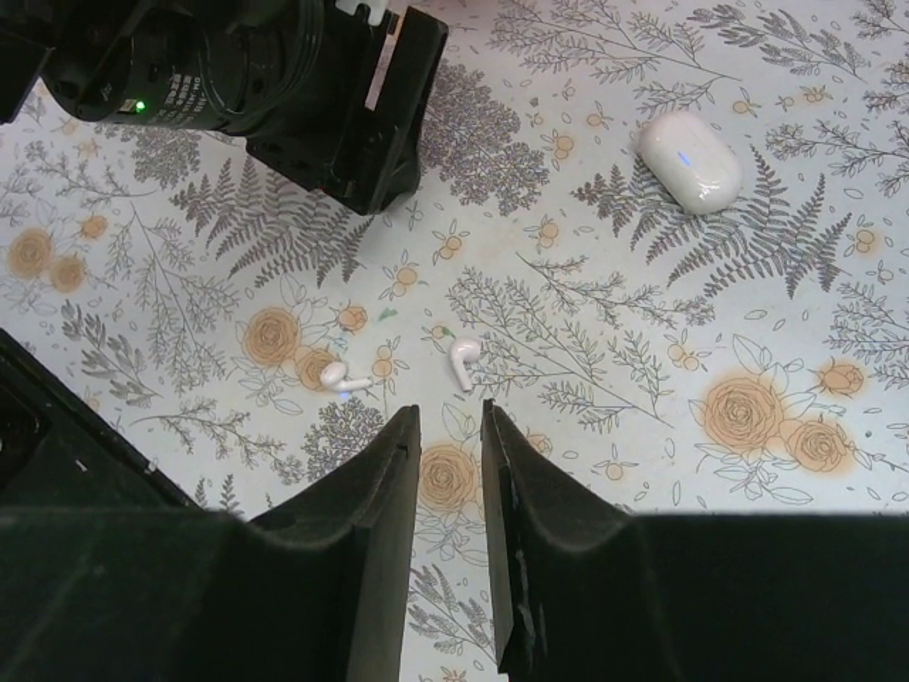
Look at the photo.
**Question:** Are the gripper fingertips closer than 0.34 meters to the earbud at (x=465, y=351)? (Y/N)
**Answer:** Y.

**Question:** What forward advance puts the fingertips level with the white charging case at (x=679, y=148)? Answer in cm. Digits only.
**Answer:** 21.3

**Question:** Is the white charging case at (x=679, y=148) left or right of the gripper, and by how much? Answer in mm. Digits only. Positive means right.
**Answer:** +130

